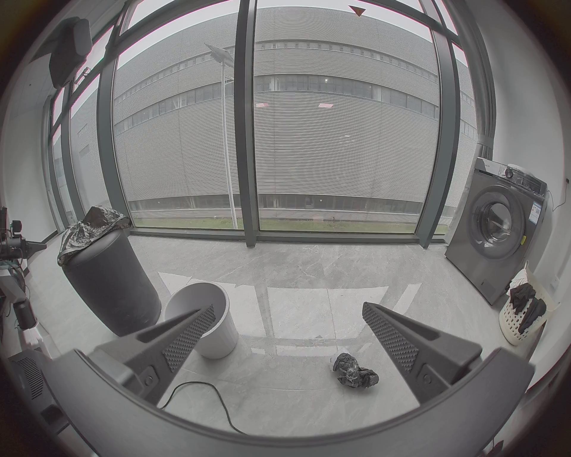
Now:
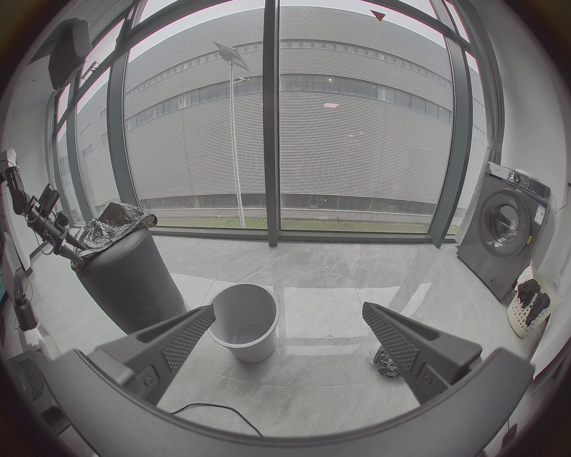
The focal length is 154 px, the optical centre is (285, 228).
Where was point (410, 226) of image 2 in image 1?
[395, 226]
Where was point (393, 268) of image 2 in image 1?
[372, 269]
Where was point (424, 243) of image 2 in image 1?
[410, 244]
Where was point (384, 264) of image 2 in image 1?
[363, 265]
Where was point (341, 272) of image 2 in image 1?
[315, 273]
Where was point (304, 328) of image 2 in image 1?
[268, 328]
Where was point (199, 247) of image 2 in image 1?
[181, 247]
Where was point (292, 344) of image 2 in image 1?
[253, 343]
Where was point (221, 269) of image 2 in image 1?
[198, 268]
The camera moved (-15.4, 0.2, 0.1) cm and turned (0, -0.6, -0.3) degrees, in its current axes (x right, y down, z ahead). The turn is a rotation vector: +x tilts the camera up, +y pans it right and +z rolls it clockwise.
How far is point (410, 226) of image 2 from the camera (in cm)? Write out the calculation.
In image 1: (395, 226)
Lens distortion: too large to triangulate
Estimated depth ≈ 114.2 cm
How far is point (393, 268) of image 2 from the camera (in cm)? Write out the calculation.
In image 1: (372, 269)
Lens distortion: too large to triangulate
Estimated depth ≈ 88.5 cm
